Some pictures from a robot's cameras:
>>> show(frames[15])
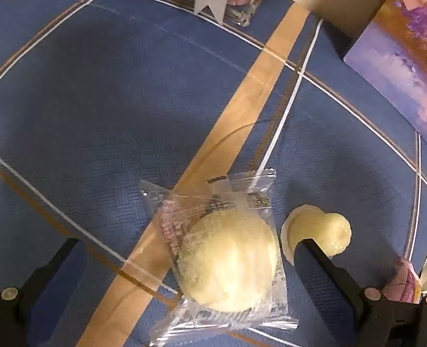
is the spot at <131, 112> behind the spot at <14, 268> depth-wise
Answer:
Yes.
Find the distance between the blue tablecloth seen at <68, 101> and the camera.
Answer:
16.0 centimeters.
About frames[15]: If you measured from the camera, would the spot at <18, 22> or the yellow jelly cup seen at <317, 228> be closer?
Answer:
The yellow jelly cup seen at <317, 228>.
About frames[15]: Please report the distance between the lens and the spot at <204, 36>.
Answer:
21.2 centimeters.
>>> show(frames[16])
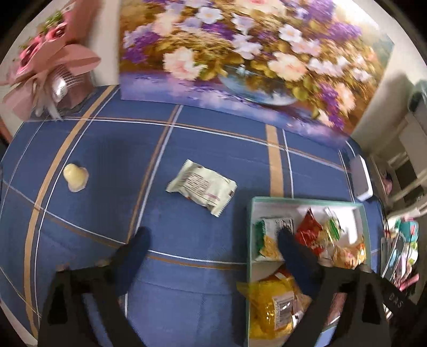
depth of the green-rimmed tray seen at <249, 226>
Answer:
20.3 centimeters.
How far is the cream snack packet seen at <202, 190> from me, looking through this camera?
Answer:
22.4 centimeters.
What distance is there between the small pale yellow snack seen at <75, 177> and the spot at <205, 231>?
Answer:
22.3 centimeters.
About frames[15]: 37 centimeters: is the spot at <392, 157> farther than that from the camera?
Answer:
No.
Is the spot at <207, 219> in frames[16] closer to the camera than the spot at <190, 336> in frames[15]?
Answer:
No.
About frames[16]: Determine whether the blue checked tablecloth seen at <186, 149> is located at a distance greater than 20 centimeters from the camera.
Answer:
Yes.
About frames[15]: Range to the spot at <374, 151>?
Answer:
22.1 centimeters.
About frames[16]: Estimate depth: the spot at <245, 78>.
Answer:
26.8 centimeters.
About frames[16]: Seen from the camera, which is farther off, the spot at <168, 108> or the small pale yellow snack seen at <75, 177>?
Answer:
The spot at <168, 108>.
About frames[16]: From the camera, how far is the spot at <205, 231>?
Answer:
21.6 centimeters.
